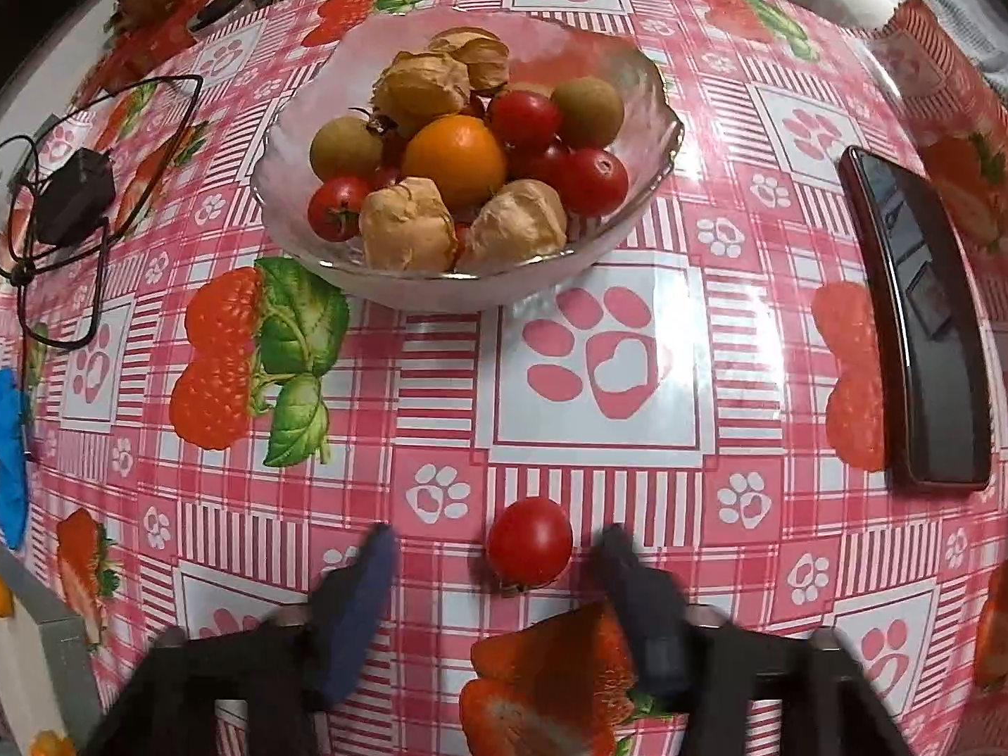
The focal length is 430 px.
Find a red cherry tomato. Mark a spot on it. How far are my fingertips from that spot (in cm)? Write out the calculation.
Where the fingertips would meet: pixel (499, 538), depth ≈ 12.9 cm
Red cherry tomato: pixel (528, 546), depth ≈ 11.6 cm
Ahead = object depth − fingertip depth = 11.6 − 12.9 = -1.3 cm
Right of the fingertips ≈ 0.8 cm
Down from the fingertips ≈ -0.1 cm
Distance = √(ahead² + right² + down²) = √((-1.3)² + 0.8² + (-0.1)²) = 1.5 cm
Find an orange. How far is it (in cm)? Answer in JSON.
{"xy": [455, 152], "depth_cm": 11.7}
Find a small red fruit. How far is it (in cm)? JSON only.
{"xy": [521, 117], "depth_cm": 11.9}
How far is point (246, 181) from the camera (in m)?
0.175
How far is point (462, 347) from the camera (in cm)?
14.9
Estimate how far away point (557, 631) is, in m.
0.128
